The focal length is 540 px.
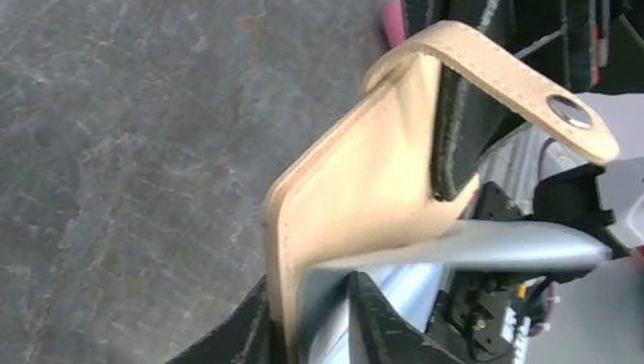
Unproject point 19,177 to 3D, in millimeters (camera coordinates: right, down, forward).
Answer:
(-184, -2, 328)

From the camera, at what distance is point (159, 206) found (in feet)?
1.233

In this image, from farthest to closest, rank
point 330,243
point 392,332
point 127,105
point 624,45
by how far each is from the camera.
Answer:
1. point 127,105
2. point 624,45
3. point 330,243
4. point 392,332

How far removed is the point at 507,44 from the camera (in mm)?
182

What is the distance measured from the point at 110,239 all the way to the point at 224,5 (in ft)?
0.808

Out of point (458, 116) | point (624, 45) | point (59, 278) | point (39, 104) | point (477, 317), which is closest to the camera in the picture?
point (458, 116)

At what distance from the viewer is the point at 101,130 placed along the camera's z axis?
0.373 metres

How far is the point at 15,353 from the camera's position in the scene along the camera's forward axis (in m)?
0.289

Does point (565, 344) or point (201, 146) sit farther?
point (565, 344)

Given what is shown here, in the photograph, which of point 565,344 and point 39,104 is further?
point 565,344

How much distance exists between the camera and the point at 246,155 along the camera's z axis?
1.440 ft

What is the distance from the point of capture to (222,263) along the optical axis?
15.22 inches

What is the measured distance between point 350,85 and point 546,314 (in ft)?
1.083

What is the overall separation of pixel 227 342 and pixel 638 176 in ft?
1.432

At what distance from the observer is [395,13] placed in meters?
0.604

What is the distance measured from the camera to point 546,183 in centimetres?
49.7

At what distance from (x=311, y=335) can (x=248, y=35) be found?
1.352ft

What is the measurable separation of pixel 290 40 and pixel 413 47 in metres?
0.413

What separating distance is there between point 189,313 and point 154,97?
0.163m

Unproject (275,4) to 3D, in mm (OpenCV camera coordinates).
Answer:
(-45, -170, 532)

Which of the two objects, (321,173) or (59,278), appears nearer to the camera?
(321,173)

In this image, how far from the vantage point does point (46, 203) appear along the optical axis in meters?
0.331

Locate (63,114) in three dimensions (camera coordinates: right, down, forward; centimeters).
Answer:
(-17.2, -4.5, 36.0)
